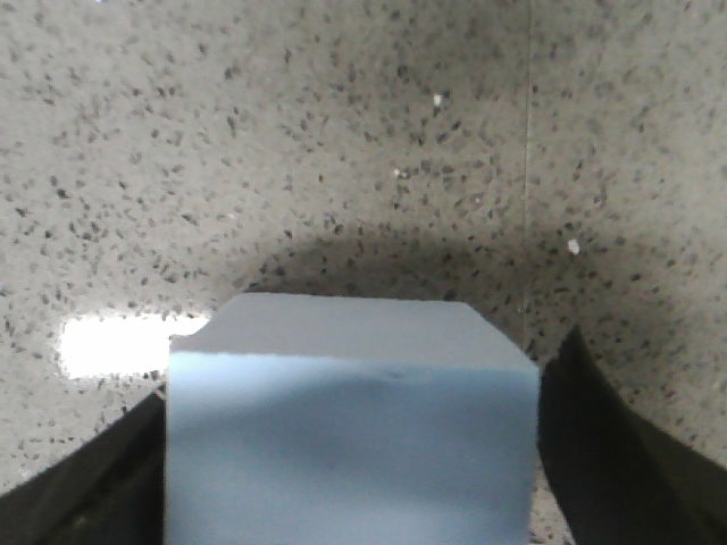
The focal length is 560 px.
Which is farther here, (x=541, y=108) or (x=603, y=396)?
(x=541, y=108)

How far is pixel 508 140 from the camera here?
146mm

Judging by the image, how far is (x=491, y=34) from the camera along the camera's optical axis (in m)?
0.144

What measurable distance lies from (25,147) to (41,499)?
0.101 m

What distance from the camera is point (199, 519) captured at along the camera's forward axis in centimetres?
8.8

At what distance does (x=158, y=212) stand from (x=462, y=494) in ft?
0.331

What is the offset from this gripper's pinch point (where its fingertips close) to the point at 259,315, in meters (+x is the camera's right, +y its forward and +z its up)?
(-0.024, 0.002, 0.020)

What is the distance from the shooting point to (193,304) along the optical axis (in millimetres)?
147

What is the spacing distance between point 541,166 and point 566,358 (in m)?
0.051

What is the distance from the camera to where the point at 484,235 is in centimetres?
14.8

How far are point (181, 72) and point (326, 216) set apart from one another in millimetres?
51

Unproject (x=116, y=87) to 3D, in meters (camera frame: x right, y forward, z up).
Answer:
(-0.061, 0.142, 0.043)

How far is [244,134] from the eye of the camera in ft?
0.472

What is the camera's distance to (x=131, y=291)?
14.6 cm

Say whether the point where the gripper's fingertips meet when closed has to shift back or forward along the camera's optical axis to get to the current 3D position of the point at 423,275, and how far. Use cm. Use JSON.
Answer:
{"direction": "forward", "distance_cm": 3.1}

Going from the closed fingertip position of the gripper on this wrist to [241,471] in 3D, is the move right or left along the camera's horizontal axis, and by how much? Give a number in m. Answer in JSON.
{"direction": "left", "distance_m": 0.021}

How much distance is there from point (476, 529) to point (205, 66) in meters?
0.121

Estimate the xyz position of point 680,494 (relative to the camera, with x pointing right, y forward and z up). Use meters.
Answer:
(0.040, 0.070, -0.029)

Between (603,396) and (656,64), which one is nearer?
(603,396)

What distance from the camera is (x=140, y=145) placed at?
143 millimetres

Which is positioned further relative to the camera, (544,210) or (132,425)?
(544,210)

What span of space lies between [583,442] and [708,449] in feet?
0.286

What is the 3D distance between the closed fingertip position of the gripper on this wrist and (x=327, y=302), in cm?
3.1

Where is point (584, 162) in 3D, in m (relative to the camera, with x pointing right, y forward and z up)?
(0.059, 0.147, 0.025)

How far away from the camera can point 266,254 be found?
0.480 feet
